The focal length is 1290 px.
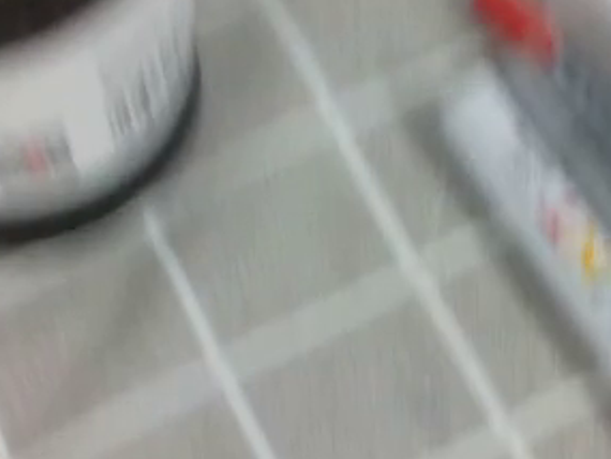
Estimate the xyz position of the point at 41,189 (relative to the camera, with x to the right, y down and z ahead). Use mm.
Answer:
(-50, -8, 248)

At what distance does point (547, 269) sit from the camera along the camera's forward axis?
280 millimetres

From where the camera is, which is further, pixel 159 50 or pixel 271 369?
pixel 271 369

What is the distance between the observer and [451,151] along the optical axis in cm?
29.0

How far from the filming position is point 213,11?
0.983 ft

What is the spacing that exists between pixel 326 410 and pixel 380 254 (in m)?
0.037

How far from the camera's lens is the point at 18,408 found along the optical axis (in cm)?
26.8

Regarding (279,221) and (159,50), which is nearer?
(159,50)

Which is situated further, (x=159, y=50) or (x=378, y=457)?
(x=378, y=457)

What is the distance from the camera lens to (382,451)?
26.8 centimetres

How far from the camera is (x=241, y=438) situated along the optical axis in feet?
0.879

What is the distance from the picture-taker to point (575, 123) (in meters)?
0.289

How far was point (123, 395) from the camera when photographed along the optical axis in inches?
10.62

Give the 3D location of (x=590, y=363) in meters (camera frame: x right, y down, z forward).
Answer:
(0.060, 0.028, 0.274)

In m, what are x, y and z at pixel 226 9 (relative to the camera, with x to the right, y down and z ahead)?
(-0.018, -0.051, 0.300)

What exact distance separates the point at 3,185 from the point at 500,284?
0.352 ft

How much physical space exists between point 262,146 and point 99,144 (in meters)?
0.056

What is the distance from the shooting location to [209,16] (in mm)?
299

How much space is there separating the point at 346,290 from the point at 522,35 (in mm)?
73

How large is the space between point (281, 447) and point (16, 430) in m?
0.055
